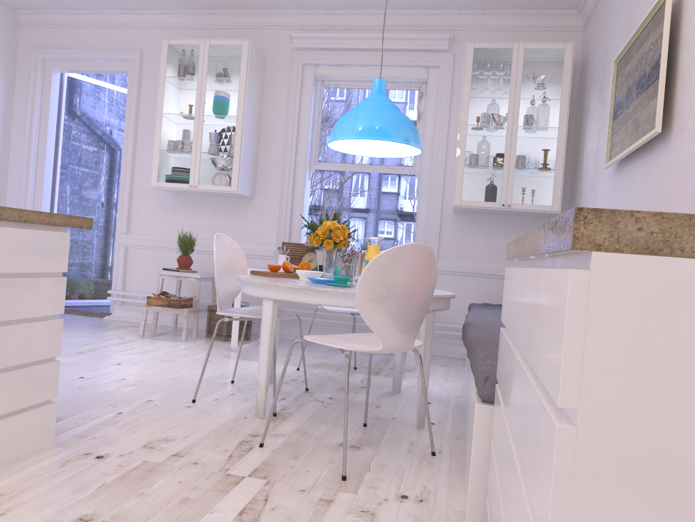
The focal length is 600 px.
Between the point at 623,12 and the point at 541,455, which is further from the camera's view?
the point at 623,12

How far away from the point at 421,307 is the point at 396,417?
35.3 inches

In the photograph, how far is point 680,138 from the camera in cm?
242

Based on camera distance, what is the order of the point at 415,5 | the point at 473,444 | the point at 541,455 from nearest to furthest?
the point at 541,455 < the point at 473,444 < the point at 415,5

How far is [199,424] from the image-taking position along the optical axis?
102 inches

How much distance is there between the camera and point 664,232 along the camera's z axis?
61 centimetres

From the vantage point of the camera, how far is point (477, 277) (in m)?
5.11

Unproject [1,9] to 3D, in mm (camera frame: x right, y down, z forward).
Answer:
(-3311, -2403, 5752)

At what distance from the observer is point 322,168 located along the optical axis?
552 centimetres

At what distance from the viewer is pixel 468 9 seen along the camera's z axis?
5070 millimetres

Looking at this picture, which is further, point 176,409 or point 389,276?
point 176,409

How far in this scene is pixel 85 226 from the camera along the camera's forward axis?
2.33 metres

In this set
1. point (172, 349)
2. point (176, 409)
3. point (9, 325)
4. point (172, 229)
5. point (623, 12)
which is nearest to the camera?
point (9, 325)

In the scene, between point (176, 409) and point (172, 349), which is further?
point (172, 349)

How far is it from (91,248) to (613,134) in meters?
5.36

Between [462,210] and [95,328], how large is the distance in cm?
324

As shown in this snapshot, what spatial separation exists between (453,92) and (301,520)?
4200 mm

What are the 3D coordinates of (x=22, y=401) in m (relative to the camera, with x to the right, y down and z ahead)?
(-1.11, 0.48, 2.06)

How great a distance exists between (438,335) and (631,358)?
4.61m

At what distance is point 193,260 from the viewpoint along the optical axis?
5611mm

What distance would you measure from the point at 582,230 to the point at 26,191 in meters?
6.35

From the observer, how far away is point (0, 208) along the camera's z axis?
1894 millimetres

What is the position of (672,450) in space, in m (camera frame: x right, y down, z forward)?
(0.33, 0.19, 0.61)
